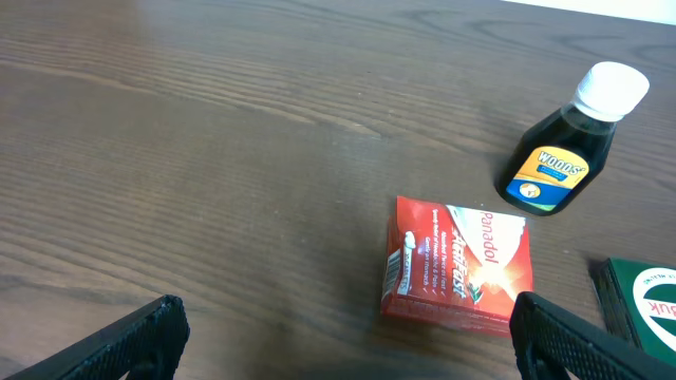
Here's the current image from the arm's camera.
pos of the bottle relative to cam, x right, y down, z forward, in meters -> (0.141, -0.019, 0.221)
